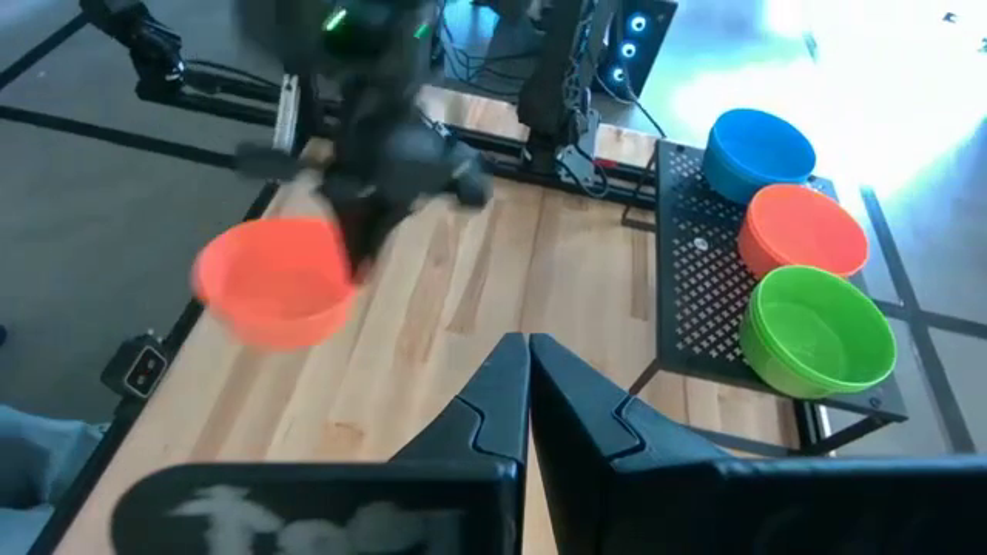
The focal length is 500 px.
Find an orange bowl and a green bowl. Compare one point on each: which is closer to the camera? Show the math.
Orange bowl: at (272, 282), depth ~ 40.3 cm
Green bowl: at (818, 338), depth ~ 47.3 cm
Compare the depths: 40.3 < 47.3
Answer: orange bowl
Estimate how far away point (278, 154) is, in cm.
32.6
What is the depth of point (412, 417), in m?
0.551
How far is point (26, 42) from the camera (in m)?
2.135
